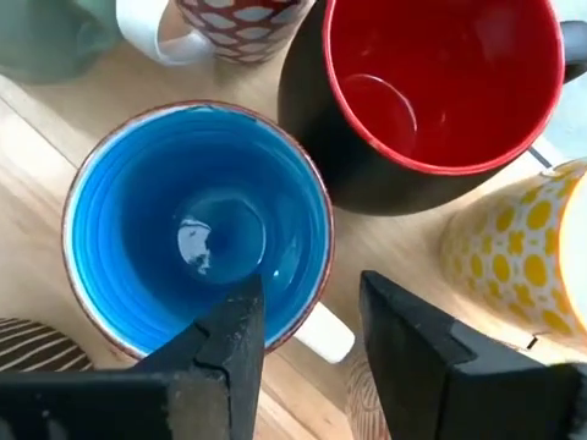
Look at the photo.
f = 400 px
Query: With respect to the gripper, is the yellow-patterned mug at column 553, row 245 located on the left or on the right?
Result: Going by the photo, right.
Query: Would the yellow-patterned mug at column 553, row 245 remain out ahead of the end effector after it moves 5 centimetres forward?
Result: nope
